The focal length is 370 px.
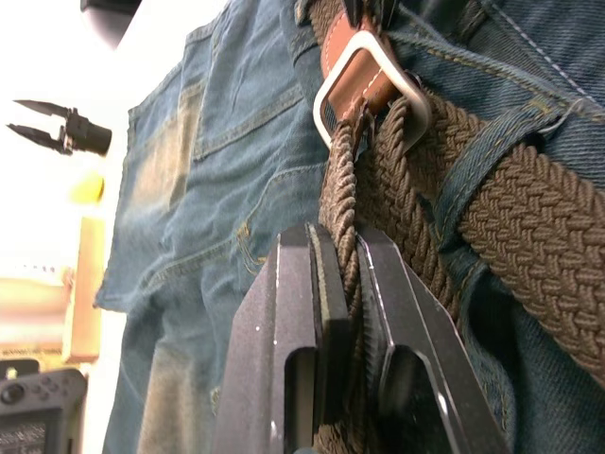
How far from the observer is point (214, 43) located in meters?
0.367

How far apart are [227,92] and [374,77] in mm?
233

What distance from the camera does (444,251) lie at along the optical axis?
10.2 cm

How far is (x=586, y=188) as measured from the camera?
0.080 m

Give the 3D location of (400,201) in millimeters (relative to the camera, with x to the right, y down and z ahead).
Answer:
(26, -5, 96)

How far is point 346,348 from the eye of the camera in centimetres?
6.3

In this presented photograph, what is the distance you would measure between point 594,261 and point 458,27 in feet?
0.383

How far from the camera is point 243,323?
62 millimetres

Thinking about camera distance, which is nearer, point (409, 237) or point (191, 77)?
point (409, 237)

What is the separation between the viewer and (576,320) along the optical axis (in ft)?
0.234

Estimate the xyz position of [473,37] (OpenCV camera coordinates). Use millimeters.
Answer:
(70, -74, 146)

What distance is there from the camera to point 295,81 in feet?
0.821

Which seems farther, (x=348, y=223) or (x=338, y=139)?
(x=338, y=139)

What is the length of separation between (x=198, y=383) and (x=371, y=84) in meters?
0.240

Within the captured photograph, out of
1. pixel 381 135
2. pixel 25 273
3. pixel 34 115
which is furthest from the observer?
pixel 34 115

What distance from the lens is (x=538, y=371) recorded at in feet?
0.329

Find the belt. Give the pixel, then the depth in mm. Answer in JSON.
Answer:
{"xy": [529, 237], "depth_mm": 81}

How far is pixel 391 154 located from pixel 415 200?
0.015 m
